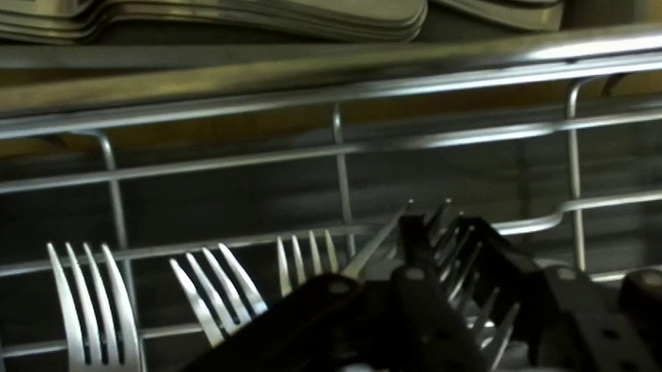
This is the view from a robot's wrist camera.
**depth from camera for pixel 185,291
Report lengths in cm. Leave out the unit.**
20.5

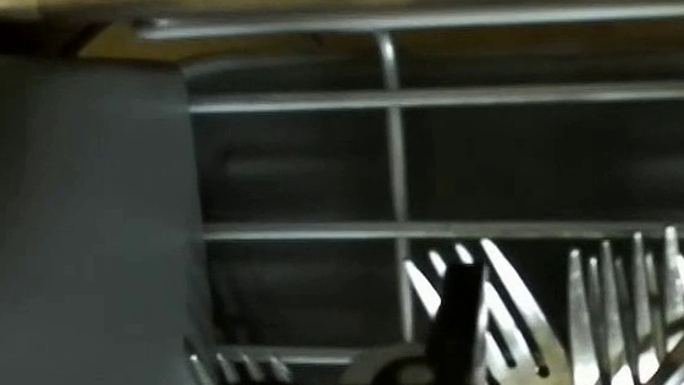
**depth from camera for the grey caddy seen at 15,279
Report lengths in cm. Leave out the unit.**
14.3

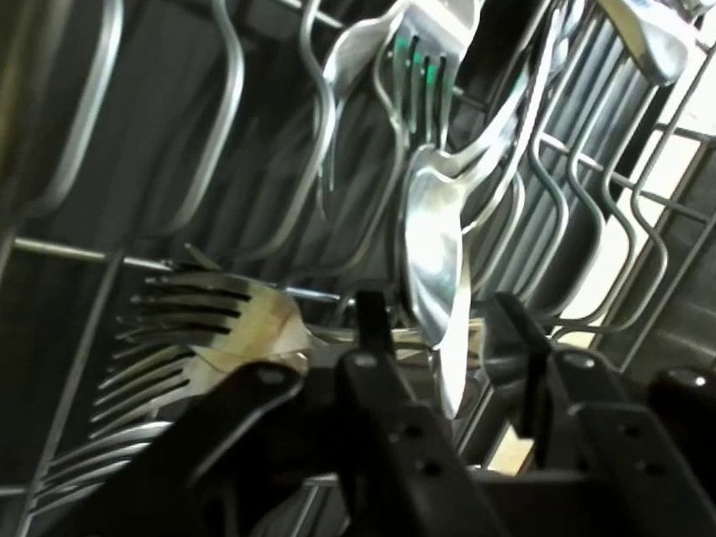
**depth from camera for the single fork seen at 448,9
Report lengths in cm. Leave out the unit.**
20.6

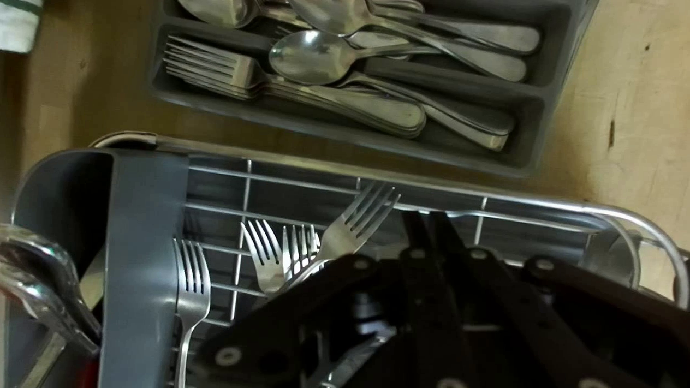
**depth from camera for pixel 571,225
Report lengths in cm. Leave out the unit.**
28.1

